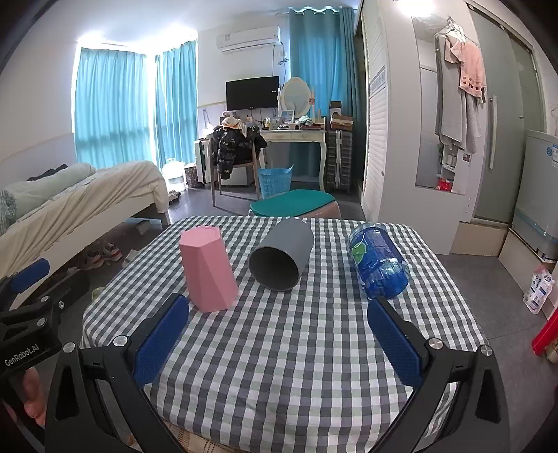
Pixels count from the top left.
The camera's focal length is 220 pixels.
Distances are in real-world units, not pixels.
The Euclidean distance from the spot at pixel (440,298) to the spot at pixel (200,159) measures ten feet.
The vector from the spot at pixel (231,177) to the spot at pixel (143,120) has a length of seven feet.
When the spot at pixel (231,177) and the spot at pixel (174,140) are compared by camera distance, the farther is the spot at pixel (174,140).
A string stretched from the spot at pixel (269,188) to the spot at pixel (174,140) would measure seven feet.
